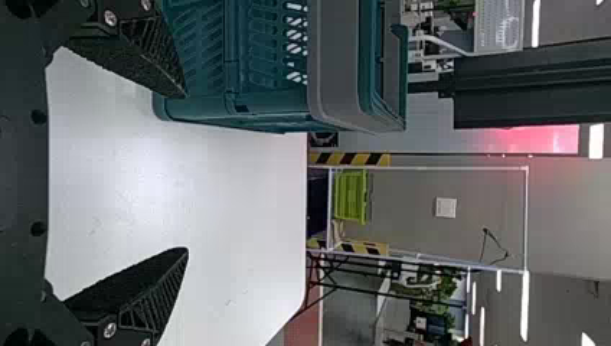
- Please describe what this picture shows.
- The picture, which appears turned on its side, shows the black jaws of a gripper above a white tabletop with a teal and grey plastic basket on it, and an indoor space with ceiling lights in the background.
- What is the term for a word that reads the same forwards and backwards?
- Such a word is called a palindrome.
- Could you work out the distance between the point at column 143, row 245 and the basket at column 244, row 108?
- 19 centimeters
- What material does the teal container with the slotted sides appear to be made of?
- Moulded plastic
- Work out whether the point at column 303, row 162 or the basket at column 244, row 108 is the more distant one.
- the point at column 303, row 162
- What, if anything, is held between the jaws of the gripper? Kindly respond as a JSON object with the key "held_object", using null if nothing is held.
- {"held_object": null}
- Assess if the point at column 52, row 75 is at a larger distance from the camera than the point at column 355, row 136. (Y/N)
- N
